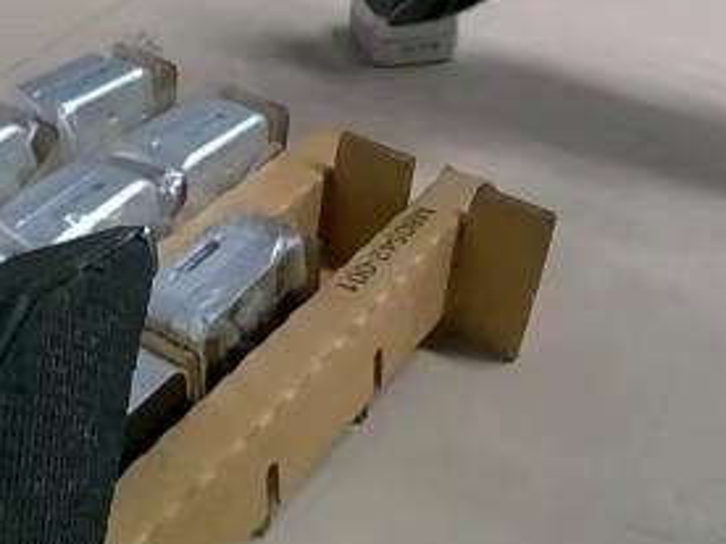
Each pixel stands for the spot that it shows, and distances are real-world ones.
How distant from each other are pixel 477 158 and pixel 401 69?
0.073 m

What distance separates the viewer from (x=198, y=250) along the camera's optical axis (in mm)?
248

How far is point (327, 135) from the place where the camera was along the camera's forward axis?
314mm

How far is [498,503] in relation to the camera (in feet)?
0.841

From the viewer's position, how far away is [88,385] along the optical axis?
0.086 metres

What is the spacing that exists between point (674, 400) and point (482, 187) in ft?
0.259

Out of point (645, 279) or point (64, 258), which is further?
point (645, 279)

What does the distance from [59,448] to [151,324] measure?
6.06 inches

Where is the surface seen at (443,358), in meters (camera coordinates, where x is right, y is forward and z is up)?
(0.023, 0.296, -0.024)

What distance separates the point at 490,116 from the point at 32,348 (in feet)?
1.113

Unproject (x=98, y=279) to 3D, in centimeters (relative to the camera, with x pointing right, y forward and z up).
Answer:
(-2.2, 8.9, -0.1)

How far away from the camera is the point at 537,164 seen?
376mm

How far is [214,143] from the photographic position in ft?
0.949

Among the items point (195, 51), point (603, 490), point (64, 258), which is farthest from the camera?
point (195, 51)

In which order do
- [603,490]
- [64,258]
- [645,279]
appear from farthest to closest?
[645,279], [603,490], [64,258]

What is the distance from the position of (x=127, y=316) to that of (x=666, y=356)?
23.2 cm

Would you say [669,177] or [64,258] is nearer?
[64,258]

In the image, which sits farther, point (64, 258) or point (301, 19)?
point (301, 19)

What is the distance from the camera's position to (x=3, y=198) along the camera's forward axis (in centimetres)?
28.3

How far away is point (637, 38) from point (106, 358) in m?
0.419

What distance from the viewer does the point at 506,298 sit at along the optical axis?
288 mm

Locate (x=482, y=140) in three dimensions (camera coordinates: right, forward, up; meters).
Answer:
(0.045, 0.386, 0.049)

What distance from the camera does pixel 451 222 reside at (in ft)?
0.916
